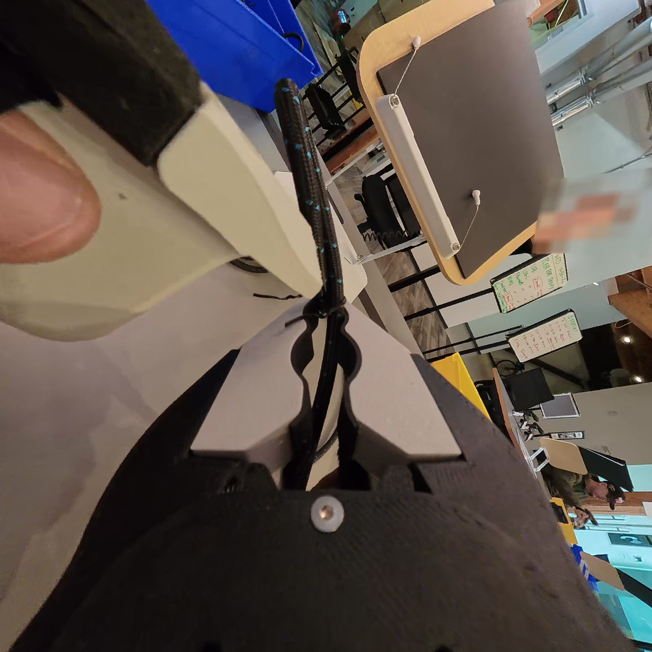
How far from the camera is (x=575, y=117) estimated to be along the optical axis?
3.197 meters

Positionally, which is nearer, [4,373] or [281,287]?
[4,373]

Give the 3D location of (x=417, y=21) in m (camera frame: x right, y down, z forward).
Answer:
(0.109, -0.364, 0.327)

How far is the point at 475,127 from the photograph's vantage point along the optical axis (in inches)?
14.85

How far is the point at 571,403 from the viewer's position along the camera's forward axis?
115.95 inches

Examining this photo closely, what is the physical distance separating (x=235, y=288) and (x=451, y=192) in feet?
1.041

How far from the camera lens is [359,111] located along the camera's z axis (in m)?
2.416

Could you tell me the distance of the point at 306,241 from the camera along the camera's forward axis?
0.249 ft

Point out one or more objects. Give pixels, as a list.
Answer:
- bundled black braided cable (310, 176)

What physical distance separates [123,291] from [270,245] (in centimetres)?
3.2

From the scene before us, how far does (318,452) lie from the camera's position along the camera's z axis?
0.917 ft

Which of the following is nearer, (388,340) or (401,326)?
(388,340)

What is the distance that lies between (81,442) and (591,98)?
4820 millimetres

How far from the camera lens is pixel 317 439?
111mm

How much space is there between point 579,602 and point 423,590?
26mm

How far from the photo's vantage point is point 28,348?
14.1 centimetres

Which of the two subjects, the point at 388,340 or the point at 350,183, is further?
the point at 350,183

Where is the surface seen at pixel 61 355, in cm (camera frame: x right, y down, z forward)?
(-14.5, 1.6, 15.0)
